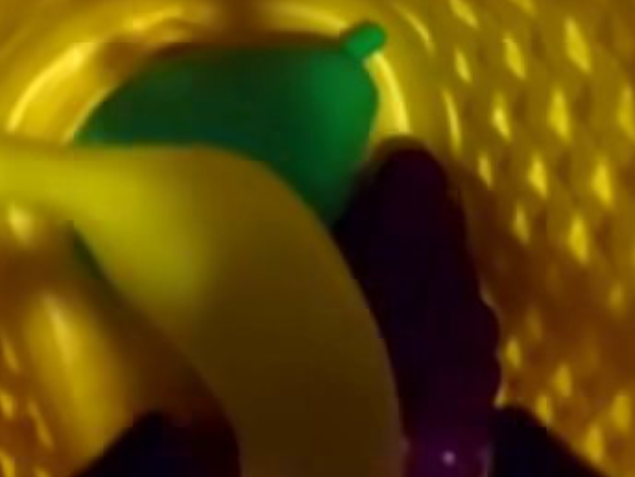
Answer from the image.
**Question:** How far off is the point at 523,342 from whoever took this picture?
**Answer:** around 18.8 centimeters

**Question:** Is the point at 539,41 farther from the camera than the point at 401,200?
**Answer:** no

**Question:** camera to the green pear located at 244,108 distance pls
**Answer:** around 15.0 centimeters

**Question:** How far back from the lens is the point at 370,220?
**Answer:** around 18.0 centimeters

**Question:** How far away from the viewer does the point at 440,350 sit?
**Answer:** around 17.6 centimeters

